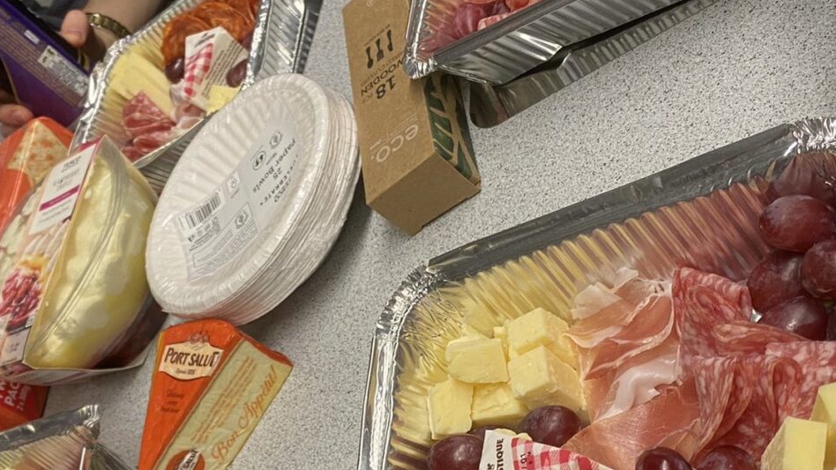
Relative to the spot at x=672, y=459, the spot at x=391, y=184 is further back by 141 millimeters.
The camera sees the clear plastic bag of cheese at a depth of 651 millimeters.
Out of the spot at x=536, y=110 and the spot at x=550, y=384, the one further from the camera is the spot at x=536, y=110.
